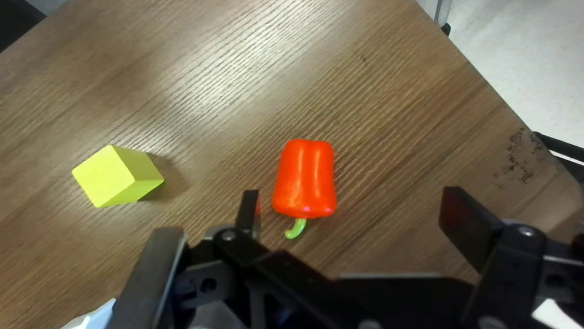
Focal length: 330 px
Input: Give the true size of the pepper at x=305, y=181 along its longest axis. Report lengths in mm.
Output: 67 mm.
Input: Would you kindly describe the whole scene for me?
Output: The camera looks down at a brown wood-grain tabletop with a red pepper and a yellow-green cube on it. Dark gripper parts fill much of the bottom of the view, and a pale floor shows beyond the table's edge at the upper right.
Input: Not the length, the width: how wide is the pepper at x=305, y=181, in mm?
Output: 46 mm.
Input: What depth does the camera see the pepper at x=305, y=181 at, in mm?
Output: 243 mm.
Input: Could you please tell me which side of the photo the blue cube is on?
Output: The cube is yellow-green, and it's on the left.
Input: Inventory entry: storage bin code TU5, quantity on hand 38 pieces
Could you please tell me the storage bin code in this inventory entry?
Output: The storage bin code is TU5.
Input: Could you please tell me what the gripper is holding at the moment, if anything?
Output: It doesn't appear to be holding anything.
